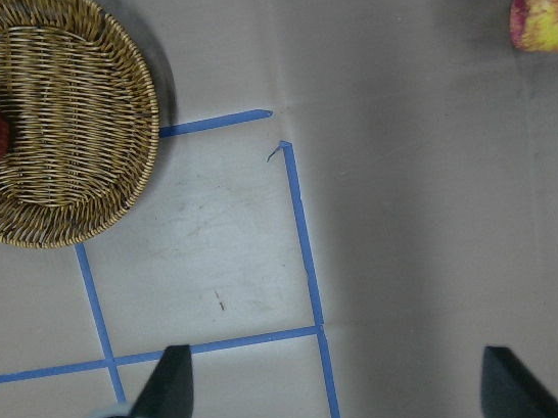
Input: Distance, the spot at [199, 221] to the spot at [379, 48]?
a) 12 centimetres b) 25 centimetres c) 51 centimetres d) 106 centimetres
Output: b
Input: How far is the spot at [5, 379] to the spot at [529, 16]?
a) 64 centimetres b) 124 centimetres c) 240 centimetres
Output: a
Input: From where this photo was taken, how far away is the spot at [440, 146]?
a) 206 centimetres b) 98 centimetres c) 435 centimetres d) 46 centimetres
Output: d
